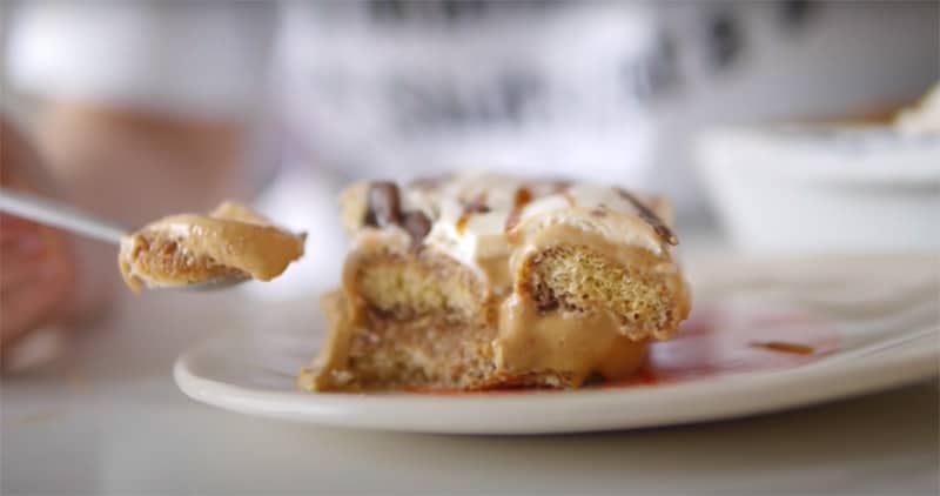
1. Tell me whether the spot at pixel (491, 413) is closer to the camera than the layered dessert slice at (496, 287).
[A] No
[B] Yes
[B] Yes
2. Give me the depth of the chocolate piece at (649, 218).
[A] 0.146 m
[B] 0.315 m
[B] 0.315 m
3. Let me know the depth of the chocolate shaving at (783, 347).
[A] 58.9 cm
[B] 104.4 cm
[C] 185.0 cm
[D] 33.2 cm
[D] 33.2 cm
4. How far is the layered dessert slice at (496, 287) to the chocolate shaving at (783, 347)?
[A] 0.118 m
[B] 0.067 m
[B] 0.067 m
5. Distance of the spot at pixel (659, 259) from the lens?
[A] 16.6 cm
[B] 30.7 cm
[B] 30.7 cm
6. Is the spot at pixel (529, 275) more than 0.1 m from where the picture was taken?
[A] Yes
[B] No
[A] Yes
